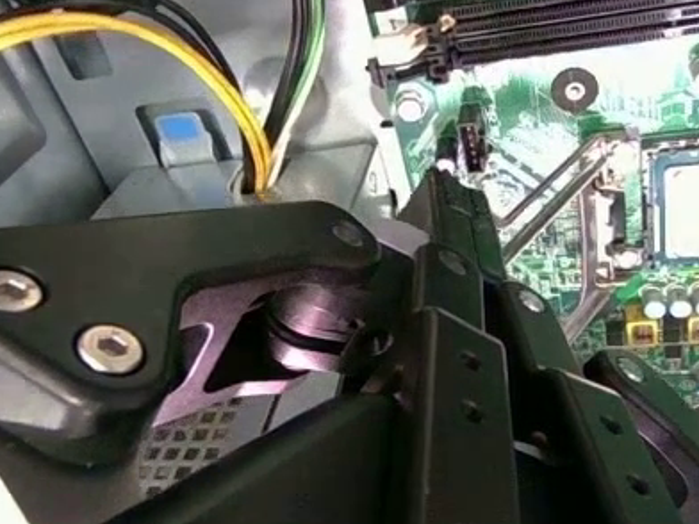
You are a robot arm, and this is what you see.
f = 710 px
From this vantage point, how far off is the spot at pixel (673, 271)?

approximately 20.6 centimetres

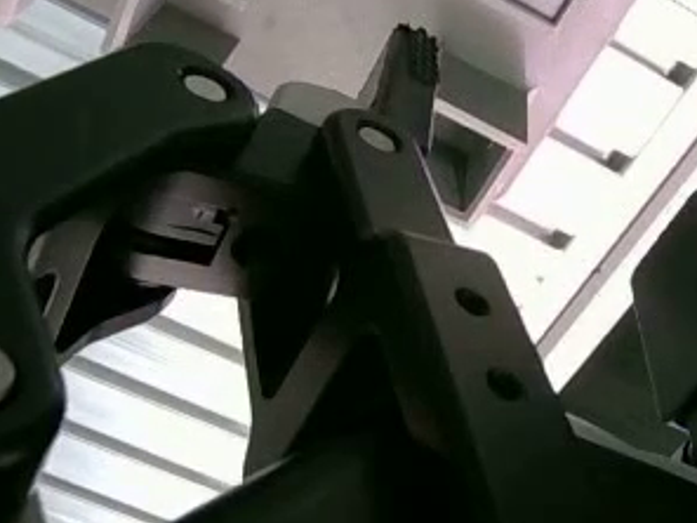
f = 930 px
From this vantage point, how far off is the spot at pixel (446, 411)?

approximately 7.7 centimetres

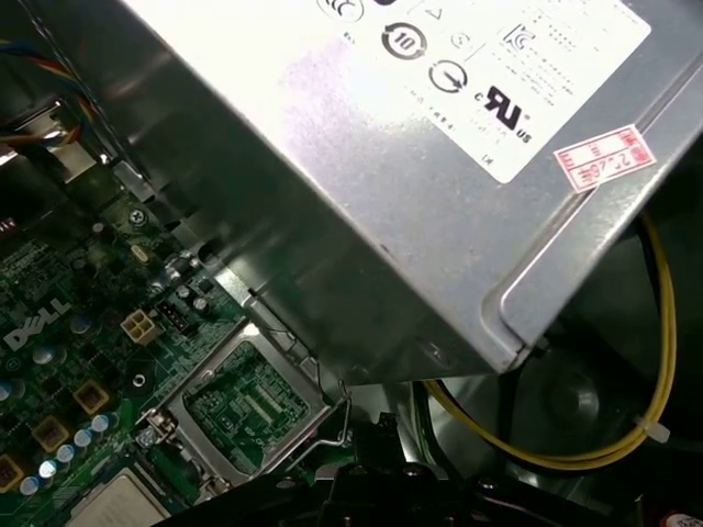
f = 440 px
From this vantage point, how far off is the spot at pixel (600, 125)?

approximately 6.4 centimetres

